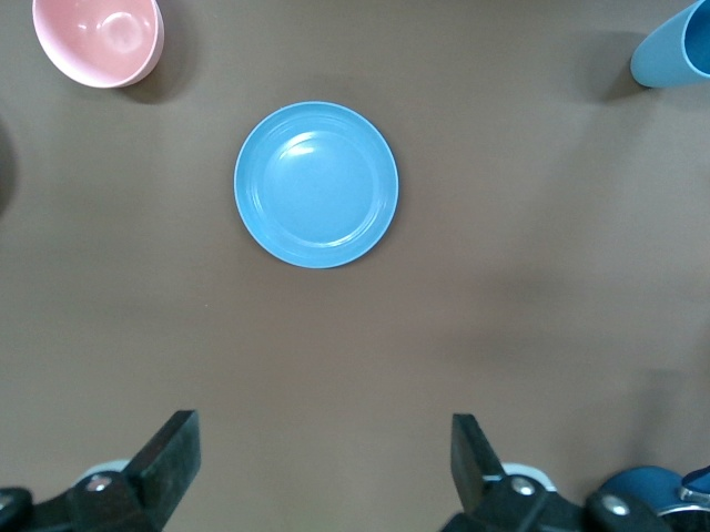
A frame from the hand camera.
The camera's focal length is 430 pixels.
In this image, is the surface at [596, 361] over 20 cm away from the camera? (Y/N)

Y

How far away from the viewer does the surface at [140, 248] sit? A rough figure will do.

56 cm from the camera.

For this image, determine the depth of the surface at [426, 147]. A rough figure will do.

Its depth is about 52 cm.

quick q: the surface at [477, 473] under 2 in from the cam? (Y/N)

N

